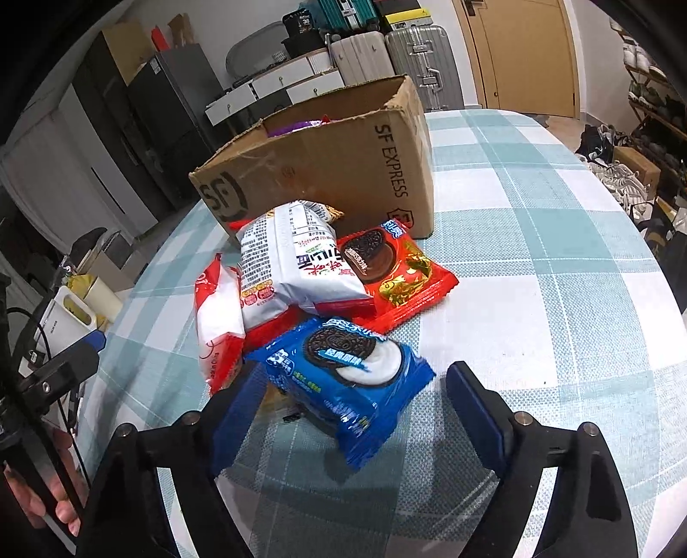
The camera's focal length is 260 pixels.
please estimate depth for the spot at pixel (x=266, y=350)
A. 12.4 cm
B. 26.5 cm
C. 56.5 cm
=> A
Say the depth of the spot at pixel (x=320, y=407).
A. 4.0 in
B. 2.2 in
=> A
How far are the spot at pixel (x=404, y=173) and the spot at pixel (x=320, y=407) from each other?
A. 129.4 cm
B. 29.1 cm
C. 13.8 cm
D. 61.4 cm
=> C
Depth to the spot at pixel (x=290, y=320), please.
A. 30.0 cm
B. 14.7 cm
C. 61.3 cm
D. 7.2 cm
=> B
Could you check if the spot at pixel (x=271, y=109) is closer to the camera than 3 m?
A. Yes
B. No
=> A
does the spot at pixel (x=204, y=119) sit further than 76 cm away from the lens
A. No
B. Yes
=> B
